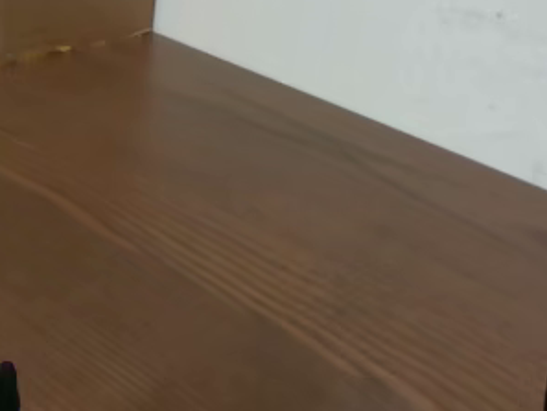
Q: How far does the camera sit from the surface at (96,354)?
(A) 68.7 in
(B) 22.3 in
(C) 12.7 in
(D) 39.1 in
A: (C)
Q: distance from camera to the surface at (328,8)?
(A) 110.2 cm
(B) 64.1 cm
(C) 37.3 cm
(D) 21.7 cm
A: (B)
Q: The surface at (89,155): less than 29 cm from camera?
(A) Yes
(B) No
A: (B)
